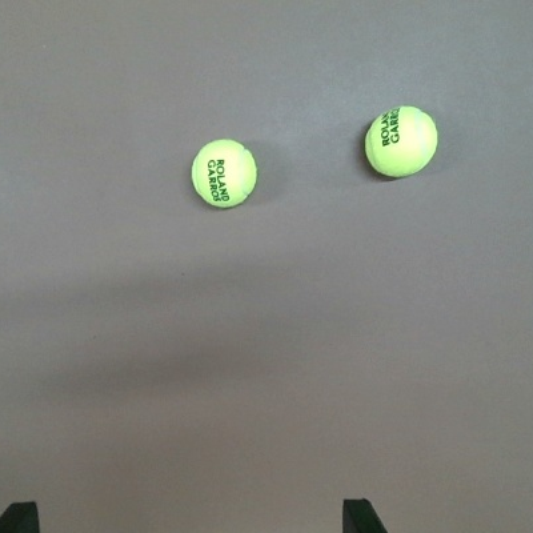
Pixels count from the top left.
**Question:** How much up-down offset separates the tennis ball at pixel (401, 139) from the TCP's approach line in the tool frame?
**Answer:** 195 mm up

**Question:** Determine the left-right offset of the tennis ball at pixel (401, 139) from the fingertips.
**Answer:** 182 mm right

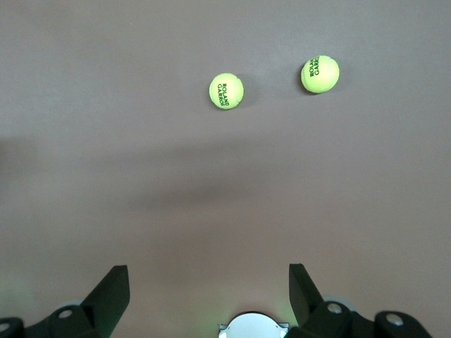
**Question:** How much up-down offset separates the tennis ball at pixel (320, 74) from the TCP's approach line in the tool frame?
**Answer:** 194 mm up

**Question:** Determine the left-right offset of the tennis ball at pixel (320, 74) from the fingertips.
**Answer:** 182 mm right

